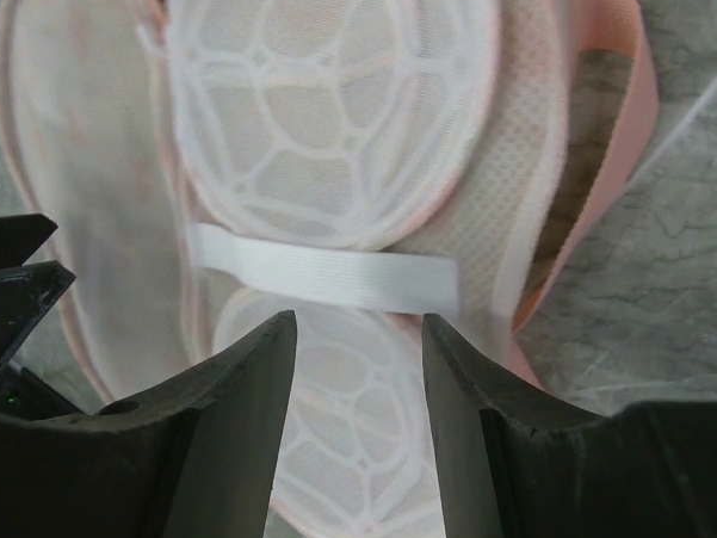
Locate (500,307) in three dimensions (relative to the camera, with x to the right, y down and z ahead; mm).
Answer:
(46, 12, 152)

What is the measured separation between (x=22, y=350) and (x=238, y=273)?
36.6 cm

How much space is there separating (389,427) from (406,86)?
145mm

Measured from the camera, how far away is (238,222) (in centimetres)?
20.9

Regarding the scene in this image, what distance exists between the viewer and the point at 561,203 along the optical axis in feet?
0.50

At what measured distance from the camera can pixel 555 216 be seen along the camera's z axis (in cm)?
15.5

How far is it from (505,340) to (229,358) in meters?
0.09

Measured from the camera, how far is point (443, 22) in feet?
0.44

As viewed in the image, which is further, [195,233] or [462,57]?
[195,233]

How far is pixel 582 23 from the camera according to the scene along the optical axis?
0.12m

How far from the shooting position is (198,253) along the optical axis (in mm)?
241

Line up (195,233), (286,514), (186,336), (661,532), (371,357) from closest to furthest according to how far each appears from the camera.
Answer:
(661,532)
(371,357)
(195,233)
(286,514)
(186,336)

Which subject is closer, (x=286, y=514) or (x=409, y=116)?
(x=409, y=116)

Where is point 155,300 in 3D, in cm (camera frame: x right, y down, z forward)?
(-12.8, 2.0, 30.0)

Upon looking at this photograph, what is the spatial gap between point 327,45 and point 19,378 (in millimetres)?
476

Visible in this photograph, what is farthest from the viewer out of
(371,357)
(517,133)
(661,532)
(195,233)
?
(195,233)

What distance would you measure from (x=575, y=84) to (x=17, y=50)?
13.38 inches

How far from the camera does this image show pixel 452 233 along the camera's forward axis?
153mm

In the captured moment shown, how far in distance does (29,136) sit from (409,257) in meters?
0.31

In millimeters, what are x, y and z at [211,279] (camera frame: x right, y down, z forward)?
(-76, 6, 245)

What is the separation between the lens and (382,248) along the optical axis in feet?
0.57

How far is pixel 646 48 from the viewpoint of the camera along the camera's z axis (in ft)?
0.39

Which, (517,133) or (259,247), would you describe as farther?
(259,247)
